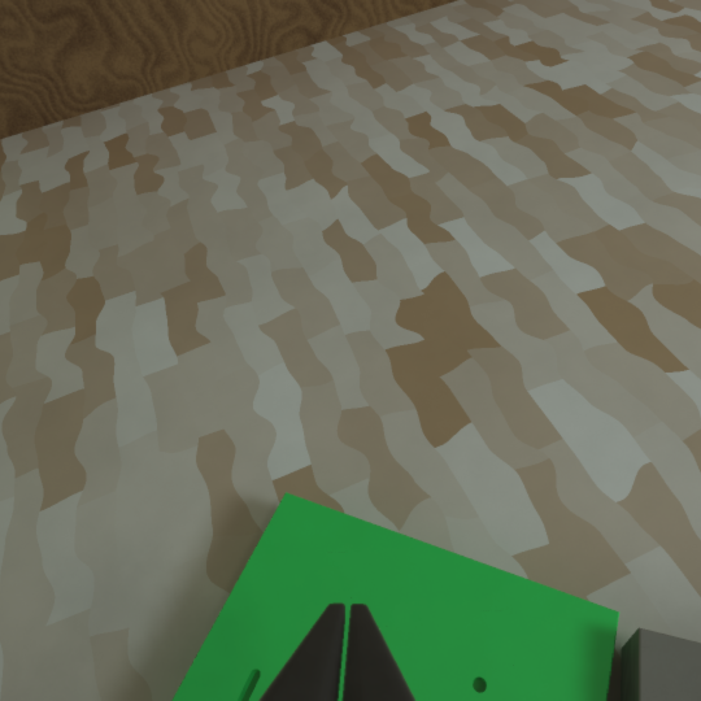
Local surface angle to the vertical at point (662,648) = 90°
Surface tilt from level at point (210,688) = 0°
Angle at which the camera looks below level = 48°
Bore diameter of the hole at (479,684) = 0.5 cm
